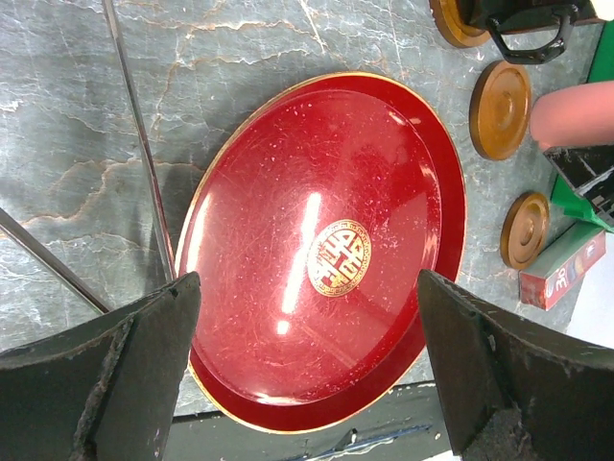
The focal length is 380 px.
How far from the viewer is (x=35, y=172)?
19.7cm

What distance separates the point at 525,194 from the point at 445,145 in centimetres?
22.4

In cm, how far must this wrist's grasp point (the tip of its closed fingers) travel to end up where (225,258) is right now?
13.4

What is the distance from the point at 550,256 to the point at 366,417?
14.65 inches

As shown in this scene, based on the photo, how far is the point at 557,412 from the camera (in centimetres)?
6.5

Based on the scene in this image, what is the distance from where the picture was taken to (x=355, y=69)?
11.87 inches

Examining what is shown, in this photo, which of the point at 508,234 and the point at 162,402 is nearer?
the point at 162,402

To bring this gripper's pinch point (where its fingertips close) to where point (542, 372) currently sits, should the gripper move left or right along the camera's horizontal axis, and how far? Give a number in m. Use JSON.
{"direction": "right", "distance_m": 0.045}

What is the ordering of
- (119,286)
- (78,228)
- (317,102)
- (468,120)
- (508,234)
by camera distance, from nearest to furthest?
(78,228)
(119,286)
(317,102)
(468,120)
(508,234)

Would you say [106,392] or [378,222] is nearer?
[106,392]

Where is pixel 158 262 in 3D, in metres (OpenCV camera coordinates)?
(-0.101, 0.020, 0.246)

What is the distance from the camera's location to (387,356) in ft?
1.304

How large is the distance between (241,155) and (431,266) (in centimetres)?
25.1

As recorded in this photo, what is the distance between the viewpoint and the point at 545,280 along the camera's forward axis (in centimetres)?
52.2

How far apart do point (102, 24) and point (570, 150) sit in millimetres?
453

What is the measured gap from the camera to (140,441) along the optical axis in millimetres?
98

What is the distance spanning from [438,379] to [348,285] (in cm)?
22.1

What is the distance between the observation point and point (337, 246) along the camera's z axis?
12.88 inches

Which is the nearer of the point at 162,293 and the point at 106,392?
the point at 106,392

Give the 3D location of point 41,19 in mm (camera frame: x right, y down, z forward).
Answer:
(-135, -106, 186)

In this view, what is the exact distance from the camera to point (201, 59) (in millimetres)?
233

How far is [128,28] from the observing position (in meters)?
0.207

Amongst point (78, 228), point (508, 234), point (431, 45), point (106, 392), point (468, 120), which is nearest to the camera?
point (106, 392)

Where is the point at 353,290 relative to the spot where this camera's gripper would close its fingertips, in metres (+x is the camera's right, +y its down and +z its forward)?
(0.040, 0.035, 0.202)

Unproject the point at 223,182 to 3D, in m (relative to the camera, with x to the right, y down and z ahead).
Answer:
(-0.061, -0.033, 0.255)

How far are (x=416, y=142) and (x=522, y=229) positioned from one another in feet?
0.846

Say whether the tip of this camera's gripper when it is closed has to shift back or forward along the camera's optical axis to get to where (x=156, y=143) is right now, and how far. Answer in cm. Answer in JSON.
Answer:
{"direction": "forward", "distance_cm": 8.0}
